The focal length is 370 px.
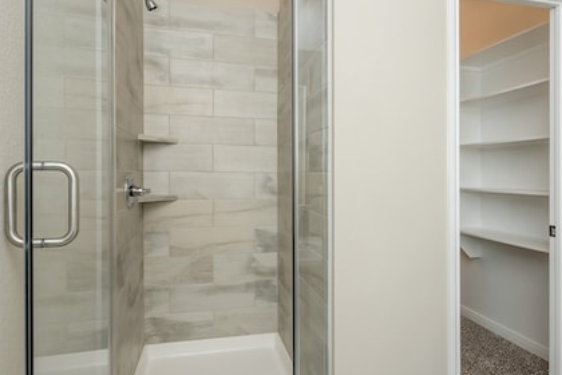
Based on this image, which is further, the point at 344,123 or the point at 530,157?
the point at 530,157

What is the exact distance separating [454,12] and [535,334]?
2199 mm

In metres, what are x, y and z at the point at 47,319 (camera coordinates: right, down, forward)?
(-0.56, 0.32, 0.91)

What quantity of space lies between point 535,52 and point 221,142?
2243mm

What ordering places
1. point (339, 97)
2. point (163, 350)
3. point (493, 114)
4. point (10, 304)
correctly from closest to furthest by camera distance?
1. point (10, 304)
2. point (339, 97)
3. point (163, 350)
4. point (493, 114)

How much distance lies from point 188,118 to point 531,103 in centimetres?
239

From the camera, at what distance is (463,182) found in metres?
3.08

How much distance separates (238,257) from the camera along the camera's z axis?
2.65 metres

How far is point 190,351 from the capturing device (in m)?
2.51

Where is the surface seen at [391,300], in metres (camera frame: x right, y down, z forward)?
(0.47, 0.48, 1.54)

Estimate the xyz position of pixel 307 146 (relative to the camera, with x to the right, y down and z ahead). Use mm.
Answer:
(127, -193, 1777)

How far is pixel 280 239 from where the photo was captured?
267cm

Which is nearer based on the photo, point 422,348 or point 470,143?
point 422,348

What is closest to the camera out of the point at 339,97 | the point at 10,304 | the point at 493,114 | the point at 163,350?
the point at 10,304

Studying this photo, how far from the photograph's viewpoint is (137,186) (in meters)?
2.30

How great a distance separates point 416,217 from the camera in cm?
156

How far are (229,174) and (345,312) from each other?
1424 mm

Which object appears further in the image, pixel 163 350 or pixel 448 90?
pixel 163 350

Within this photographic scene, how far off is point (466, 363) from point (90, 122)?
2508 mm

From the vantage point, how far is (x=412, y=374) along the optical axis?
5.06 ft

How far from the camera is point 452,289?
157 cm

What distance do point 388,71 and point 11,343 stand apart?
4.94 feet

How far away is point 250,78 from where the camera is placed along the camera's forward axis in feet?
8.70
